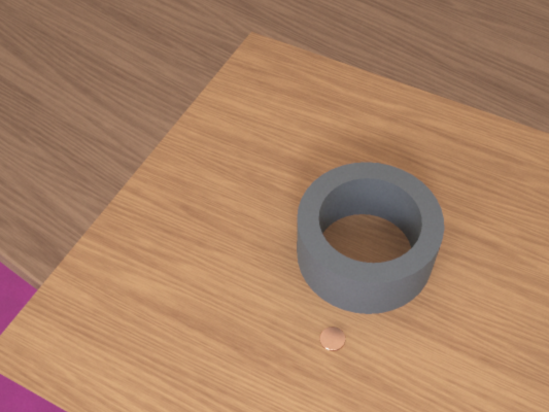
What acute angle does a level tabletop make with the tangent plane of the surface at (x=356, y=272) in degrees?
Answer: 0
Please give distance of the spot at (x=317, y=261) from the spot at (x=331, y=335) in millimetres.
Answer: 59
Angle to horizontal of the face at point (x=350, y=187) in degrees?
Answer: 90
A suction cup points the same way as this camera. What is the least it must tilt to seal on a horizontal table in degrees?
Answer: 36
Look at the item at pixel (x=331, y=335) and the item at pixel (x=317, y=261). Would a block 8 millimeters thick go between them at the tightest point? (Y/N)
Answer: Y
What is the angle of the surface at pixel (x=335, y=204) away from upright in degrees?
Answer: 0
